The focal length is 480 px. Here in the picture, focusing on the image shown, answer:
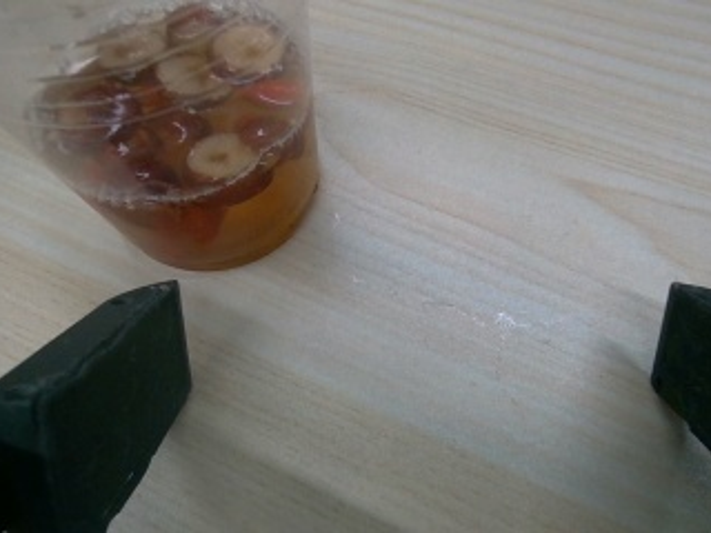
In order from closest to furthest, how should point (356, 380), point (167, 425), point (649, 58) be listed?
point (167, 425), point (356, 380), point (649, 58)

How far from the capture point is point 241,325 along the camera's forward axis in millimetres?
104

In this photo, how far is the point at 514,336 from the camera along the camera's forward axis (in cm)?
10.0

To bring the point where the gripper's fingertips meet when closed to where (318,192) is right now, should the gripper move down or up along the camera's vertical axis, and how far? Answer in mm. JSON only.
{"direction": "up", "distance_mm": 25}

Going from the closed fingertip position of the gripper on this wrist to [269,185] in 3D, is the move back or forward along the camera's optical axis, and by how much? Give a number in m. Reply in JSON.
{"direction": "back", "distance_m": 0.018}

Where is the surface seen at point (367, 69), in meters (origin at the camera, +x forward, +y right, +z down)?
(0.138, 0.004, -0.056)

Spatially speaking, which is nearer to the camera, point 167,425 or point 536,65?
point 167,425

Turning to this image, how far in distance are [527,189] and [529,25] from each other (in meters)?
0.062

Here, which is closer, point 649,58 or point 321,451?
point 321,451

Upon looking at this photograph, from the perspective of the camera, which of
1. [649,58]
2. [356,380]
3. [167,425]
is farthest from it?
[649,58]

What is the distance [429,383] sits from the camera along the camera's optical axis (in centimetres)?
9.7

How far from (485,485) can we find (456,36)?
12.3 centimetres

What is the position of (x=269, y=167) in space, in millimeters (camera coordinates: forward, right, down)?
(90, -16, -18)

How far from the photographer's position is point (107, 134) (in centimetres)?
9.1

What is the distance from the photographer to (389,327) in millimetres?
102

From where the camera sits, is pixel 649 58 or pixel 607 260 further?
pixel 649 58

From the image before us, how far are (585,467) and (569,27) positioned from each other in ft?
0.412

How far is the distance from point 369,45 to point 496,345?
9.6cm

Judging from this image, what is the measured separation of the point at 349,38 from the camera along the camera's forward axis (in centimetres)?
14.4

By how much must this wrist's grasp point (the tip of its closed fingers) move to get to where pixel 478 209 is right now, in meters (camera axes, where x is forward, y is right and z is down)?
(0.003, 0.016, -0.020)

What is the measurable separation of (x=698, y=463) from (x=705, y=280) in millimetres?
40

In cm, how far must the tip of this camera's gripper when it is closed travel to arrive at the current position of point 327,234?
2.4

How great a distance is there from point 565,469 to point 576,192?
0.212 feet

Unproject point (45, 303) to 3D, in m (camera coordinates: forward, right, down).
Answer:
(0.108, -0.068, 0.008)

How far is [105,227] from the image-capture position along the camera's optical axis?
117mm

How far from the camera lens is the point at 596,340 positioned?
99 millimetres

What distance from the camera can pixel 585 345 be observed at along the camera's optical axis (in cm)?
9.9
